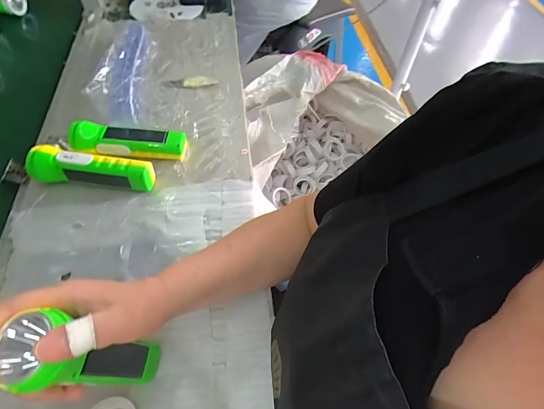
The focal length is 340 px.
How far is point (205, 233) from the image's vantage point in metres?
0.452

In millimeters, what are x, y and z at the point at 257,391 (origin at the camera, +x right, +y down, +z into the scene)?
(-15, 193, 352)

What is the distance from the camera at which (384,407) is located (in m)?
0.182

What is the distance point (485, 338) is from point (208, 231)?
0.345 meters

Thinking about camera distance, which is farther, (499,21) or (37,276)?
(499,21)

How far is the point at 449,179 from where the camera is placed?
214mm

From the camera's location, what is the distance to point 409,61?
0.898 meters

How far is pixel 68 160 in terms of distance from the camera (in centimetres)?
43.6

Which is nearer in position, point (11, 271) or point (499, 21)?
point (11, 271)

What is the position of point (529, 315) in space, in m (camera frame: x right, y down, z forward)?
(0.120, 0.052, 0.159)

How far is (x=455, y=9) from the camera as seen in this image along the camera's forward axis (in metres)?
1.907

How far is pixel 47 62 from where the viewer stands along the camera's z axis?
652 mm

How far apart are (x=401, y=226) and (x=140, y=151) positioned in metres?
0.386

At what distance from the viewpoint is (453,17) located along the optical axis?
1.929m

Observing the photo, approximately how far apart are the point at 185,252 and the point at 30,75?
511 millimetres

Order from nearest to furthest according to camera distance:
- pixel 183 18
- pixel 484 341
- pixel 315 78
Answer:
pixel 484 341
pixel 183 18
pixel 315 78

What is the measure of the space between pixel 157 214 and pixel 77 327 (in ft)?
0.838

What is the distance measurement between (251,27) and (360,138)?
0.474 metres

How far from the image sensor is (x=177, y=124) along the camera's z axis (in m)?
0.525

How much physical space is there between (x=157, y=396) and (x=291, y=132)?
534mm

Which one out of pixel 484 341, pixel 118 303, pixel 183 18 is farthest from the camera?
pixel 183 18

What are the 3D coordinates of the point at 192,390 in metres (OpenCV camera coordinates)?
(-0.082, 0.190, 0.349)

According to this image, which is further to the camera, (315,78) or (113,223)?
(315,78)
